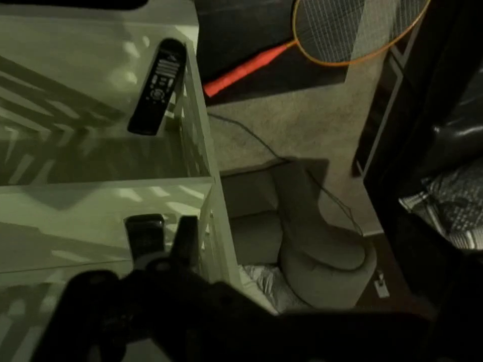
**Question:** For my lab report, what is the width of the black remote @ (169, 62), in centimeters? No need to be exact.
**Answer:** 5

